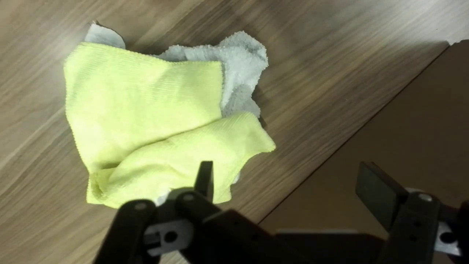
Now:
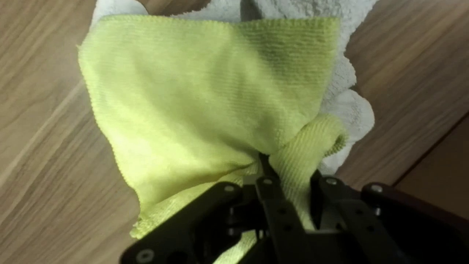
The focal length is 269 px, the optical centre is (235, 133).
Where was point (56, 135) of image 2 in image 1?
[49, 136]
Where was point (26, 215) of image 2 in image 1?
[17, 194]
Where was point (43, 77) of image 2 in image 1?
[44, 93]
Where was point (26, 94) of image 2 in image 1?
[29, 104]
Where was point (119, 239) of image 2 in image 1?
[91, 217]
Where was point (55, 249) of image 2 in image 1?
[38, 222]
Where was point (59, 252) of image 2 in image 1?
[41, 224]
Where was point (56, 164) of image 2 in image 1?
[46, 157]
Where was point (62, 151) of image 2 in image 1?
[52, 148]
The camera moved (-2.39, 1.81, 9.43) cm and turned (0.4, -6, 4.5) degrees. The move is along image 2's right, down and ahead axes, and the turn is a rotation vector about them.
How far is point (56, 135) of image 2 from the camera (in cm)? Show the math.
Match in image 1: (49, 136)
Lens distortion: small
Corrected for the turn = (49, 136) rotated by (-0.4, 6, -4.5) degrees = (89, 150)
Disparity in x = 89 - 56 = 33 px
Pixels from centre = 89 - 235 = -146 px
Depth = (focal length · move right - pixels from centre · move ahead) / disparity = (269 · (-2.39) - (-146) · 9.43) / 33 = (-642.91 - (-1376.78)) / 33 = 733.87 / 33 = 22.2 cm
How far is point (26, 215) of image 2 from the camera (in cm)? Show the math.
Match in image 1: (17, 194)
Lens distortion: small
Corrected for the turn = (17, 194) rotated by (-0.4, 6, -4.5) degrees = (65, 206)
Disparity in x = 65 - 26 = 39 px
Pixels from centre = 65 - 235 = -170 px
Depth = (focal length · move right - pixels from centre · move ahead) / disparity = (269 · (-2.39) - (-170) · 9.43) / 39 = (-642.91 - (-1603.1)) / 39 = 960.19 / 39 = 24.6 cm
